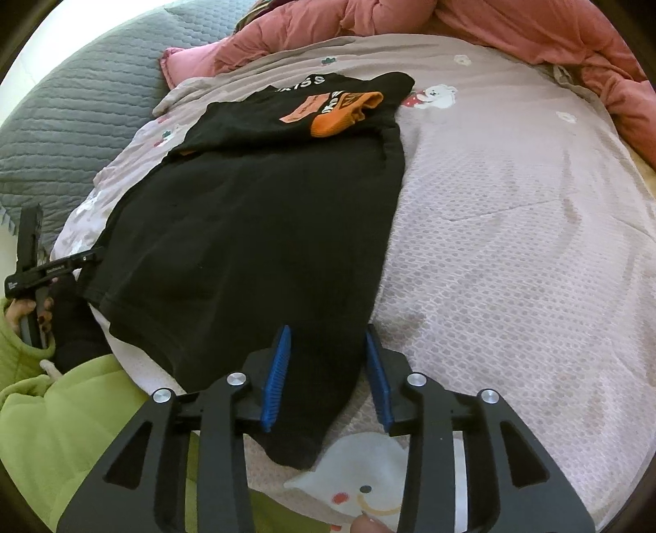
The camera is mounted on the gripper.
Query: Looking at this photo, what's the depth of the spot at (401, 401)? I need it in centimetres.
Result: 6.9
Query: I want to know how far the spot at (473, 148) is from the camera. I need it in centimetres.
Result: 17.5
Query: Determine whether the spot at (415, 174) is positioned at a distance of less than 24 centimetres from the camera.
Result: Yes.
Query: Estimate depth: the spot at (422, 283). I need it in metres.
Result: 0.124
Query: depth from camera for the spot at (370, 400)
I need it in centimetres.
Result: 10.2
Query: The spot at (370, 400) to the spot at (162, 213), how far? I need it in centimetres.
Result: 26.4
